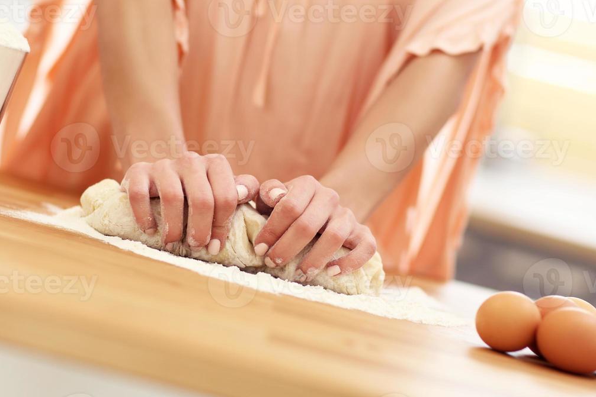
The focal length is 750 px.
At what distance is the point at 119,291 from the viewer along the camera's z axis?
0.40 meters

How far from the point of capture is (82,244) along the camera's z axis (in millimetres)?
560

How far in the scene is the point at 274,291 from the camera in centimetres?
59

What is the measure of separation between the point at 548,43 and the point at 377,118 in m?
2.82

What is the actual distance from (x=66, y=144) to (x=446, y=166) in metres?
0.64

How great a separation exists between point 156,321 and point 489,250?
7.57ft

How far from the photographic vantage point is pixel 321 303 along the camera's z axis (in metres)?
0.60

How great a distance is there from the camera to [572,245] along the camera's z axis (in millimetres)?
2419

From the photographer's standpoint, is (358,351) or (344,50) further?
(344,50)

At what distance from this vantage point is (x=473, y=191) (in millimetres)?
2811

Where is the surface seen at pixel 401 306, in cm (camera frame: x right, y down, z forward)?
(10, 10, 70)

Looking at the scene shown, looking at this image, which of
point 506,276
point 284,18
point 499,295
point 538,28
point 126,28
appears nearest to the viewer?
point 499,295

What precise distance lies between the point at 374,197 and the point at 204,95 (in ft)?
1.33

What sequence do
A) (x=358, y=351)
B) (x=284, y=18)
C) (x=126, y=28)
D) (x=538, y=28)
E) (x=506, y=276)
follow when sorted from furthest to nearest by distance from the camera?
(x=538, y=28) → (x=506, y=276) → (x=284, y=18) → (x=126, y=28) → (x=358, y=351)

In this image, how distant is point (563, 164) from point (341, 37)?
8.57 feet

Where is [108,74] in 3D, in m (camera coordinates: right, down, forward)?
(-0.26, -0.17, 1.00)

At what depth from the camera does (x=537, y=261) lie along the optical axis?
2.48 meters

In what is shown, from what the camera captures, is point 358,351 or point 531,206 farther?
point 531,206

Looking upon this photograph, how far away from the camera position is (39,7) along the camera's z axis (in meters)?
1.20

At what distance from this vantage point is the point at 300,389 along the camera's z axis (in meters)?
0.32

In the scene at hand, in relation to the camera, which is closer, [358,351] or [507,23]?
[358,351]

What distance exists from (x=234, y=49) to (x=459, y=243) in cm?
52

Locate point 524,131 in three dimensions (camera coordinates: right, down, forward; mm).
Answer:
(1053, -312, 3518)
